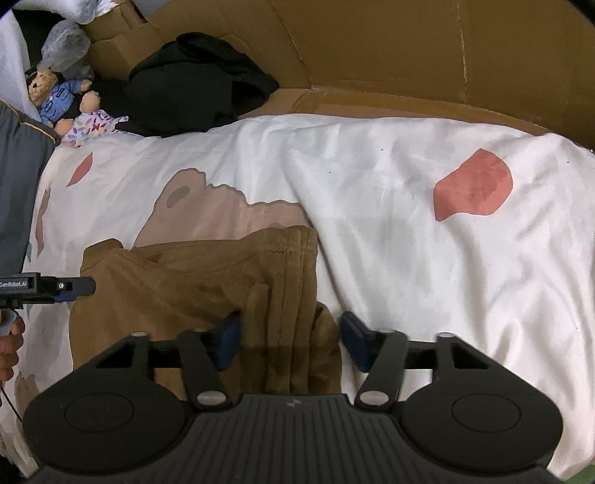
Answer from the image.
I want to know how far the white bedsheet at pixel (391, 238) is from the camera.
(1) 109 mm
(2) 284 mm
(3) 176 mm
(3)

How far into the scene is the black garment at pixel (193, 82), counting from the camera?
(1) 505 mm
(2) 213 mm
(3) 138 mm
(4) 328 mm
(4)

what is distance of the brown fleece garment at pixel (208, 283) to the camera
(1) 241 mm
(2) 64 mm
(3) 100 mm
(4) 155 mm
(4)

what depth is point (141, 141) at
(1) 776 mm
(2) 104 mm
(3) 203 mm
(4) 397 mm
(4)

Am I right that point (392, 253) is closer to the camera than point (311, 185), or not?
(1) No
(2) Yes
(2)

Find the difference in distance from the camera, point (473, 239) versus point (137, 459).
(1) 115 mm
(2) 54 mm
(1)

